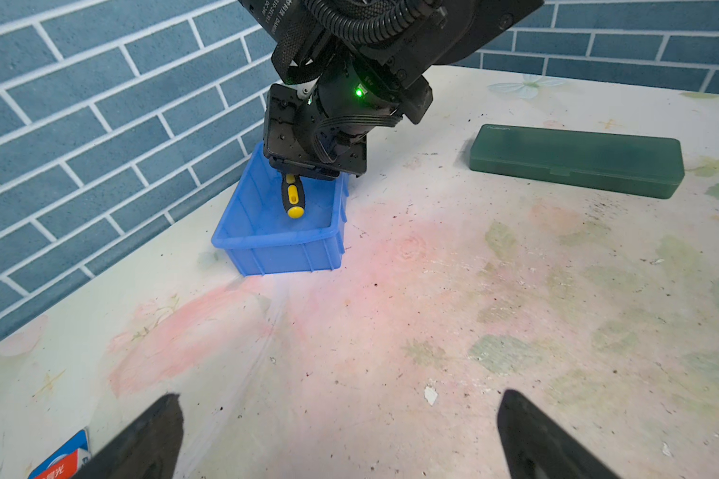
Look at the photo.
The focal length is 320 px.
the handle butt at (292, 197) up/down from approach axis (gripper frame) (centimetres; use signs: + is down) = 5.6
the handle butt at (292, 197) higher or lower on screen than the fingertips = higher
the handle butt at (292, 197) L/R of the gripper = left
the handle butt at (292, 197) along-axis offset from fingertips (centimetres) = 23.8
